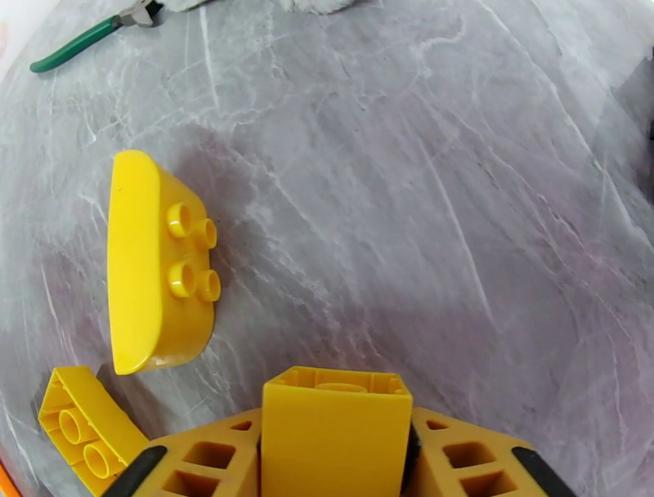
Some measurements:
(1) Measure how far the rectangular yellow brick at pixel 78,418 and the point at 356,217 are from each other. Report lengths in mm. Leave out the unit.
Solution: 120
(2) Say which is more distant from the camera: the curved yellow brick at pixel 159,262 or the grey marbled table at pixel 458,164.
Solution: grey marbled table
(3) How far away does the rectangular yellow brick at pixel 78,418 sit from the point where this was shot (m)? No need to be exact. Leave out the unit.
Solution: 0.08
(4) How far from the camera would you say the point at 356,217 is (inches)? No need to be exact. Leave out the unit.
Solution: 4
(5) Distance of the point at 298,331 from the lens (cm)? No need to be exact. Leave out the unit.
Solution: 10
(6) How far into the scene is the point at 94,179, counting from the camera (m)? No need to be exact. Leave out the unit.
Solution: 0.12
